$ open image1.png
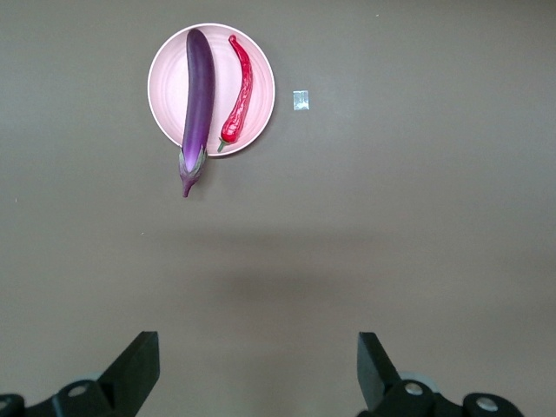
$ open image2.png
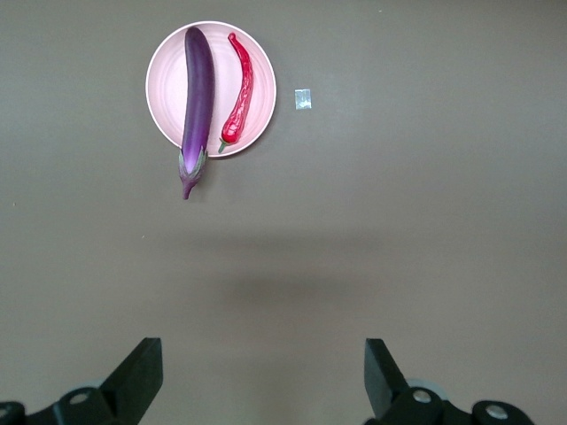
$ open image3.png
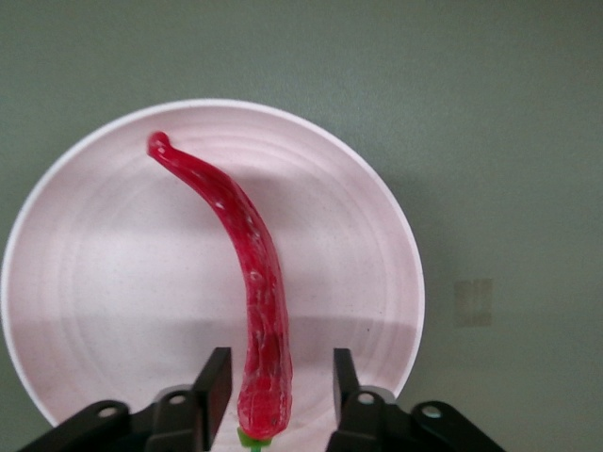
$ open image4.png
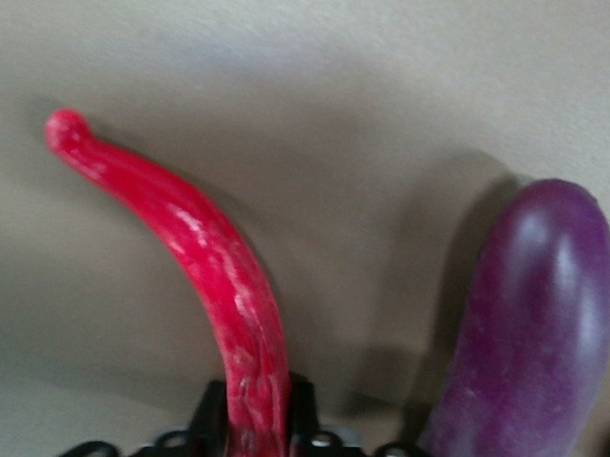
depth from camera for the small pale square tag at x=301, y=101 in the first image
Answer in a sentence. The small pale square tag at x=301, y=101 in the first image appears at a camera distance of 0.544 m.
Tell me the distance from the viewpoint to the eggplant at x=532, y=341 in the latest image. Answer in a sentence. Judging by eye, the eggplant at x=532, y=341 in the latest image is 0.115 m from the camera.
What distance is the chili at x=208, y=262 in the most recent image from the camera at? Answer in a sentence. In camera coordinates, the chili at x=208, y=262 in the most recent image has a depth of 0.120 m.
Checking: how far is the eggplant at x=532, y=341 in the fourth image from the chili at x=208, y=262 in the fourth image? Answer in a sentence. Measured point to point, the eggplant at x=532, y=341 in the fourth image and the chili at x=208, y=262 in the fourth image are 0.089 m apart.
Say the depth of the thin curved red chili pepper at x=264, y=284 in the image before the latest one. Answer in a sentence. Along the camera's viewing axis, the thin curved red chili pepper at x=264, y=284 in the image before the latest one is 0.169 m out.
